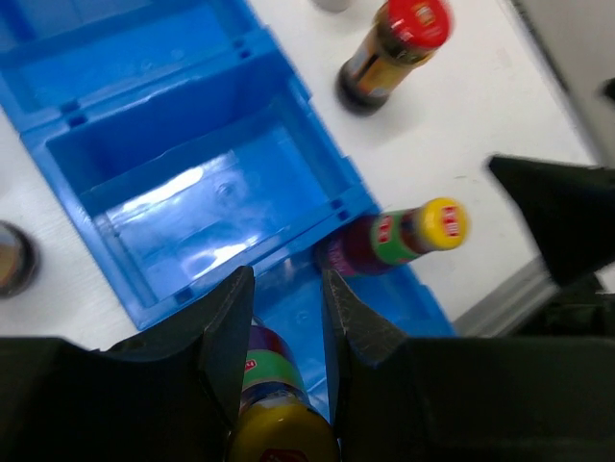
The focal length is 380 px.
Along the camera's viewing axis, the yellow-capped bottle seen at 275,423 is 4 inches out.
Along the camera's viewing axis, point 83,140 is 11 inches out.
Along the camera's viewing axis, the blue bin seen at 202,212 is 15 inches out.
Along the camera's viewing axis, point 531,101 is 21 inches out.
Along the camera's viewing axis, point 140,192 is 14 inches out.
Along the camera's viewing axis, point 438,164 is 19 inches out.
